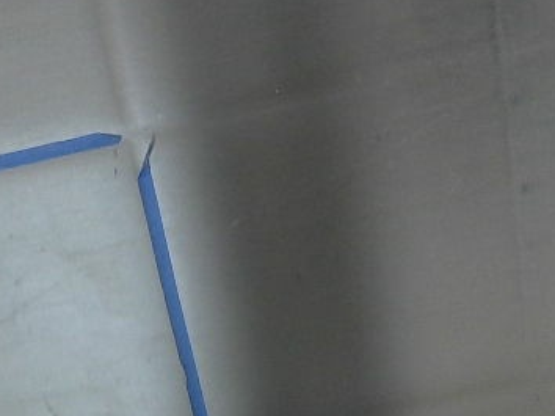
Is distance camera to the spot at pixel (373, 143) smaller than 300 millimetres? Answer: No
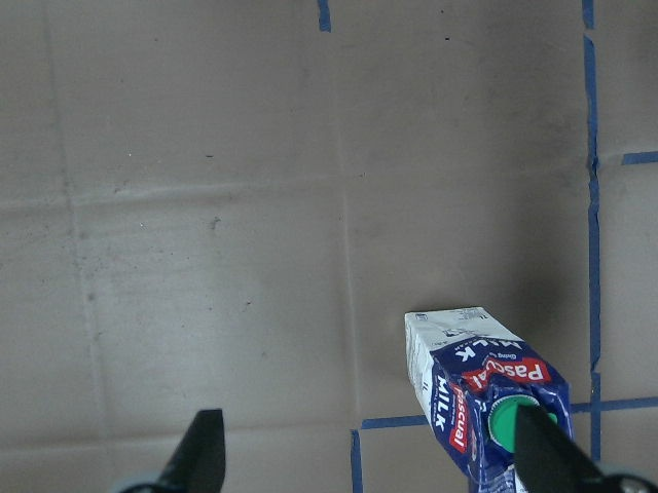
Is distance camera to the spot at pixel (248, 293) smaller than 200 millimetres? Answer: No
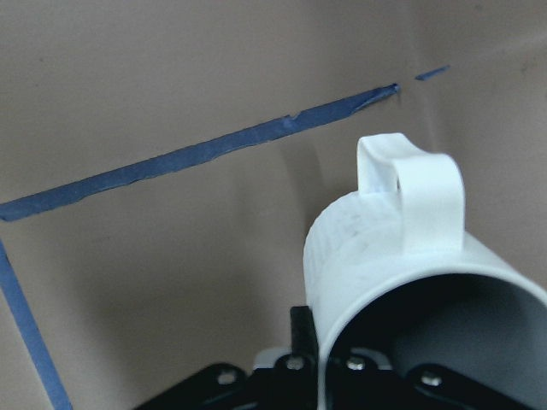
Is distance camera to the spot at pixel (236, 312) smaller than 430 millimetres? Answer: Yes
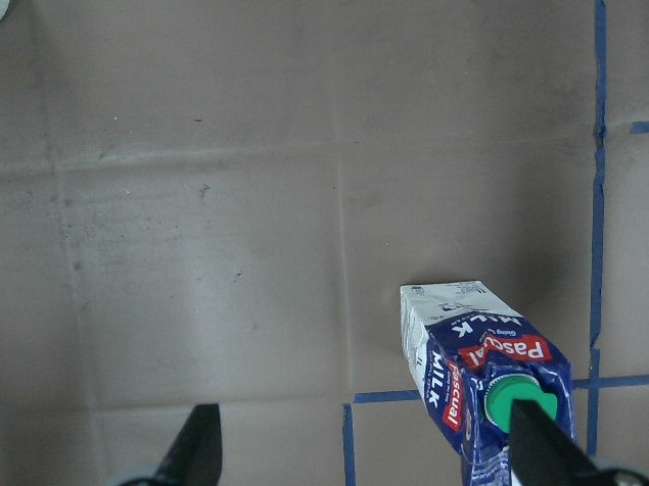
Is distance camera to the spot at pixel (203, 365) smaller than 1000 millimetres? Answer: Yes
